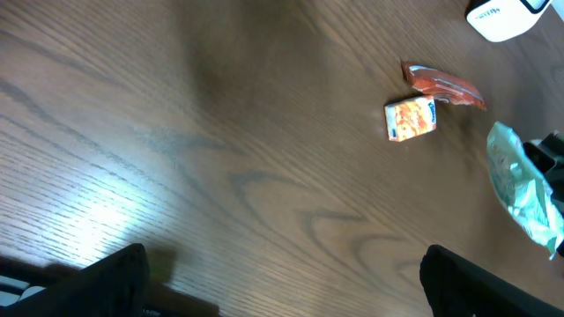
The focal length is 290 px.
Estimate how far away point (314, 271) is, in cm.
41.0
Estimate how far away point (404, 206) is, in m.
0.459
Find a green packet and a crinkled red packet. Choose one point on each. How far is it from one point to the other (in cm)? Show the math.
Green packet: pixel (523, 190), depth ≈ 27.5 cm
Crinkled red packet: pixel (437, 84), depth ≈ 42.9 cm
Gap in the image plane ≈ 14.4 cm
Depth gap = 42.9 − 27.5 = 15.4 cm
Straight-line distance = √(gap in the image plane² + depth gap²) = √(14.4² + 15.4²) = 21.1 cm
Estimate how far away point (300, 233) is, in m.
0.394
